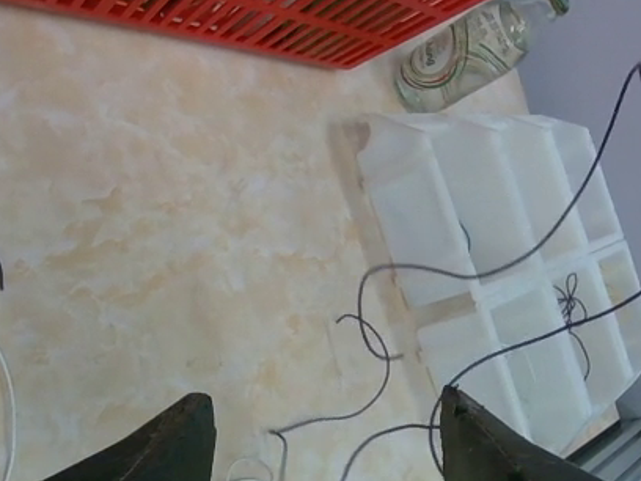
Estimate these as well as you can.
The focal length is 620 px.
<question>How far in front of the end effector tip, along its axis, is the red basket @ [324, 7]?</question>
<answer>About 14.4 in.</answer>
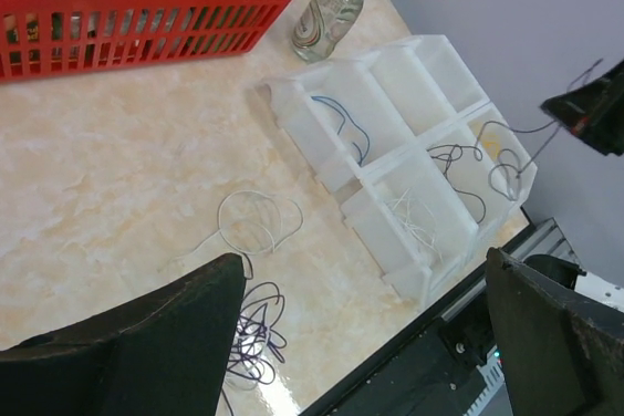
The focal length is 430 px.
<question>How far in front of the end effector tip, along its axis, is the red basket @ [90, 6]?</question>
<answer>About 11.2 in.</answer>
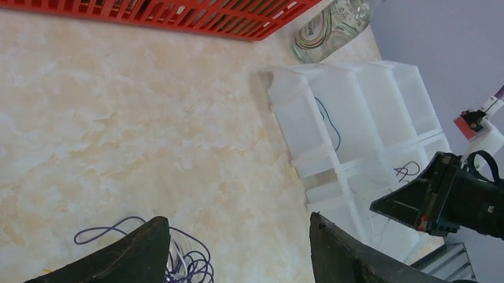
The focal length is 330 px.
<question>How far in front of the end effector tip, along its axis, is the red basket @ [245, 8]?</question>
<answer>About 14.0 in.</answer>
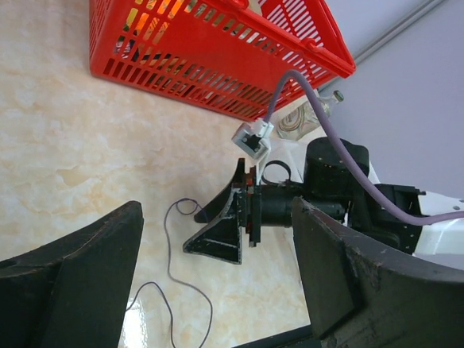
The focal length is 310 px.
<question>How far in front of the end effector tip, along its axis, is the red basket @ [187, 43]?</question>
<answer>About 13.8 in.</answer>
